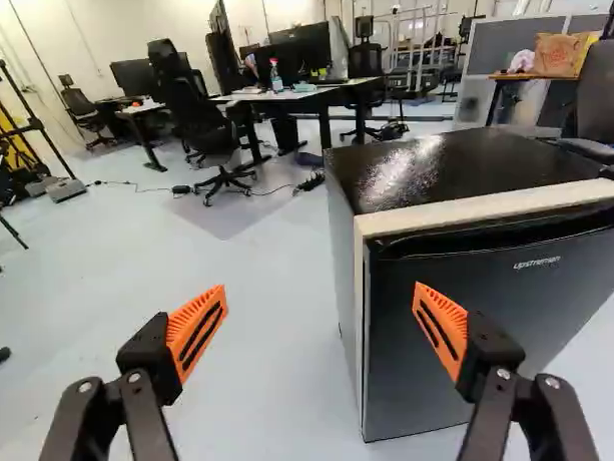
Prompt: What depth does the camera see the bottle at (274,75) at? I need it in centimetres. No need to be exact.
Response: 183

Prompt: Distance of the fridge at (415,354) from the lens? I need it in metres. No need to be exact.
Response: 0.42

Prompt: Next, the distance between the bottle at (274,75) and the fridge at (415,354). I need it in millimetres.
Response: 2026

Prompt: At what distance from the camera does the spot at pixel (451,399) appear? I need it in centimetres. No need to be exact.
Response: 57

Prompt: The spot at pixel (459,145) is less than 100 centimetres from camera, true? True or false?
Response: True

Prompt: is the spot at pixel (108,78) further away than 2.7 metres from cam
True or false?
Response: True

